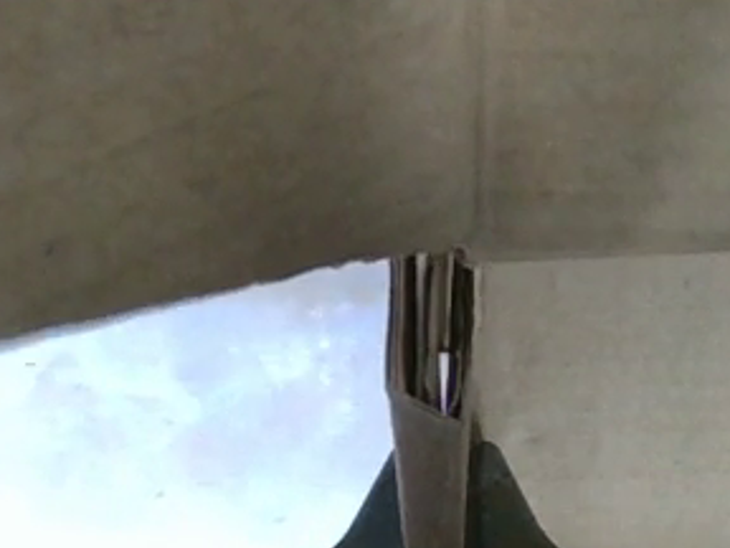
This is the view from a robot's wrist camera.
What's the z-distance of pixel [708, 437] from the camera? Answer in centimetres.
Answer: 14.1 centimetres.
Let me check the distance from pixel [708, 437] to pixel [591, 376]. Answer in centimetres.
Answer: 1.8 centimetres
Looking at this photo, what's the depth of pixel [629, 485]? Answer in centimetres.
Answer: Looks like 14.7 centimetres.
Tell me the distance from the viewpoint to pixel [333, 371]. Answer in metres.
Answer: It's roughly 0.194 metres from the lens.
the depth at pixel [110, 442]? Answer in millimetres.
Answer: It's about 198 millimetres away.
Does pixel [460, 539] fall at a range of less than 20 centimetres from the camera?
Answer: yes
